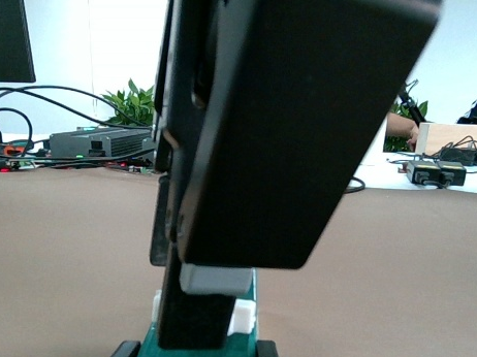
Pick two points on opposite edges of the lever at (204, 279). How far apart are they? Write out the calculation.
Actual span: about 2.2 cm
Edges: (179, 277), (250, 284)
Span in the image = sqrt((250 - 179)^2 + (284 - 277)^2) = 71 px
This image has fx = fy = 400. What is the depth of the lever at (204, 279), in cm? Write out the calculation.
Distance from the camera = focal length * actual span / span in the image = 400 * 2.2 / 71 = 12.4 cm
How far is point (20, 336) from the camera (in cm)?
20.6
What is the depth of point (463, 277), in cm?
30.0
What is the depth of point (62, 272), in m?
0.283
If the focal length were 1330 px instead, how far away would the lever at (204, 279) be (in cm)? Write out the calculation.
Distance from the camera = focal length * actual span / span in the image = 1330 * 2.2 / 71 = 41.2 cm
